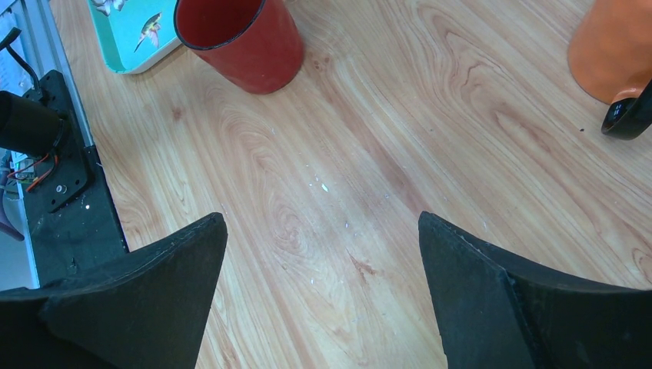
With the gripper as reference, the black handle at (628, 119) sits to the right.
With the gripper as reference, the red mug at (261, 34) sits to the left.
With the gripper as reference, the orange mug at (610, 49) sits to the right.
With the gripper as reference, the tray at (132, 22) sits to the left.
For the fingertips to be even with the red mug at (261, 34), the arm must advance 7 inches.
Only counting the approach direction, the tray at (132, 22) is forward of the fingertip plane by 14 inches.
